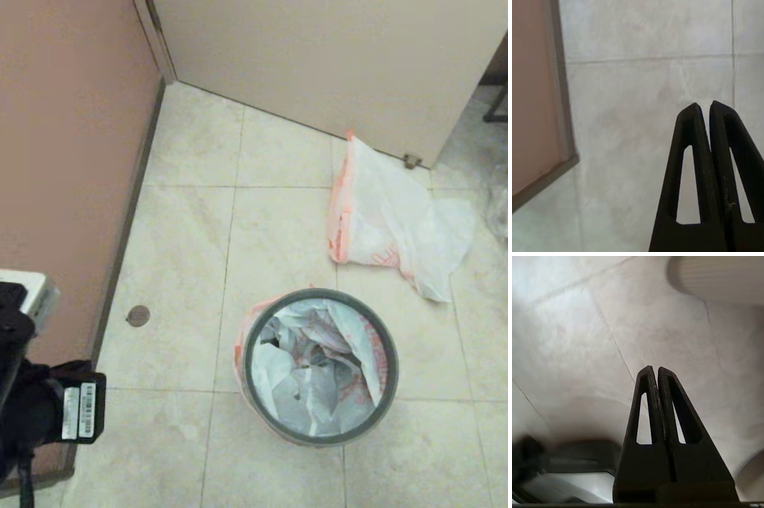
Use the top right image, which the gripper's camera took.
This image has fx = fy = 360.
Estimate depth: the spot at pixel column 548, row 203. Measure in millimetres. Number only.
743
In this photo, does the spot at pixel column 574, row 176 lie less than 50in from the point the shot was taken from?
yep
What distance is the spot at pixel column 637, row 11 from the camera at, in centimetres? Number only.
63
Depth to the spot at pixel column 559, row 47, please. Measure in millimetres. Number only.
663
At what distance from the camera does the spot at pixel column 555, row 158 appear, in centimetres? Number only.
67
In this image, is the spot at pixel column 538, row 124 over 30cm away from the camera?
yep
